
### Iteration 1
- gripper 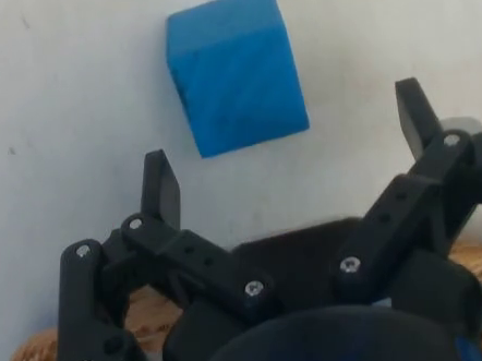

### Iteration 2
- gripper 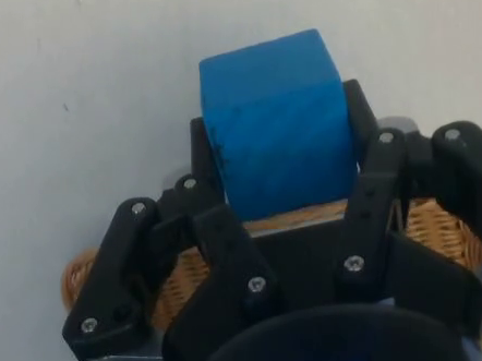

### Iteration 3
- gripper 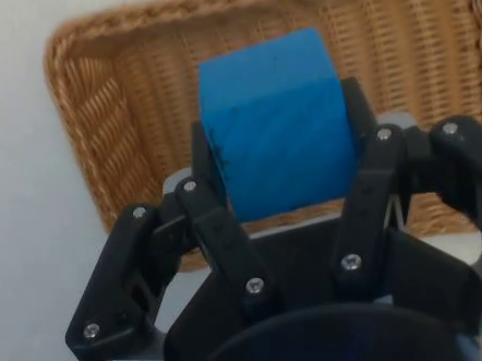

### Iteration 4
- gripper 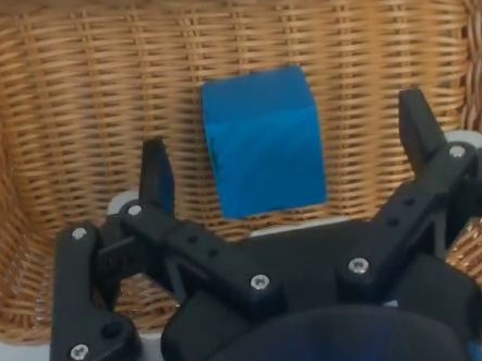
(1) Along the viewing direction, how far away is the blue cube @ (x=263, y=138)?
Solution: Approximately 28.7 cm
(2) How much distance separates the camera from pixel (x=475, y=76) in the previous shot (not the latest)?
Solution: Approximately 44.9 cm
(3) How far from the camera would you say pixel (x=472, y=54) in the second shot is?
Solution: Approximately 40.9 cm
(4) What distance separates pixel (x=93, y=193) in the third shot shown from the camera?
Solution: Approximately 45.5 cm
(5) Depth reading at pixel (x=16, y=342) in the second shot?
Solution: Approximately 52.8 cm
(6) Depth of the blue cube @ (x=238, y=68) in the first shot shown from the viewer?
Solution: Approximately 26.4 cm
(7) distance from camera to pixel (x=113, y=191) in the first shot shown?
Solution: Approximately 35.5 cm
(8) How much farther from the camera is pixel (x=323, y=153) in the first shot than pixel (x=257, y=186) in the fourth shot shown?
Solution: 5.1 cm
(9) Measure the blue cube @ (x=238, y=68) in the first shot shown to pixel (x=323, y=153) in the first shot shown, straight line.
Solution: Approximately 10.0 cm
